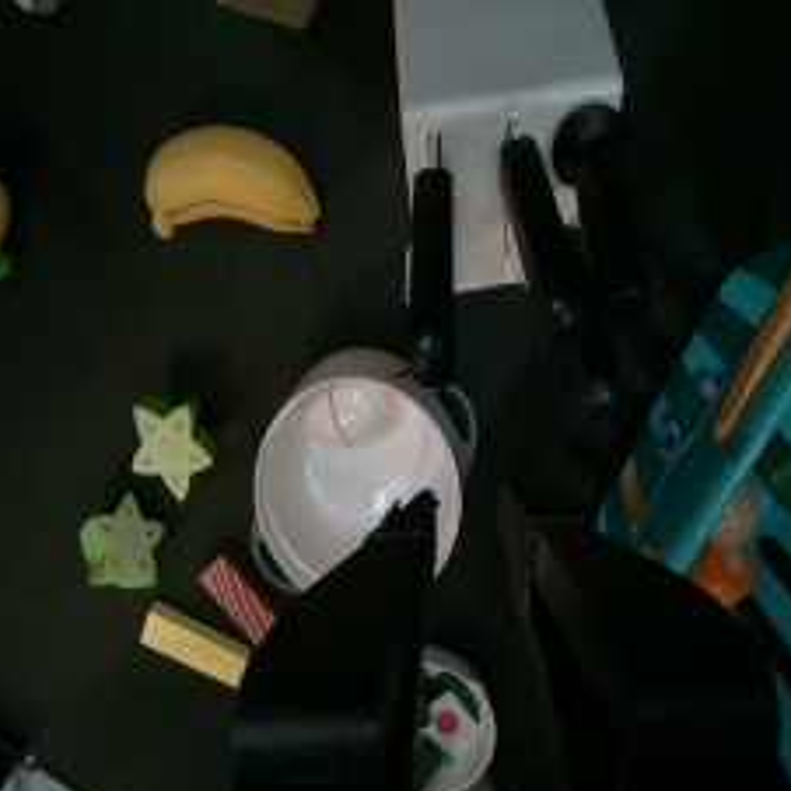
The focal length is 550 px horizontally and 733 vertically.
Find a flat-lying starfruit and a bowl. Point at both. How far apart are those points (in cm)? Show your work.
Flat-lying starfruit: pixel (127, 544), depth: about 35.3 cm
Bowl: pixel (348, 474), depth: about 33.2 cm
Gap in the image plane: about 15.1 cm
Depth gap = 35.3 - 33.2 = 2.1 cm
Straight-line distance = sqrt(gap in the image plane^2 + depth gap^2) = sqrt(15.1^2 + 2.1^2) = 15.2 cm
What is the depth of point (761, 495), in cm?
35.0
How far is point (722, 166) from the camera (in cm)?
27.6
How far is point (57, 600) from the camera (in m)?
0.379
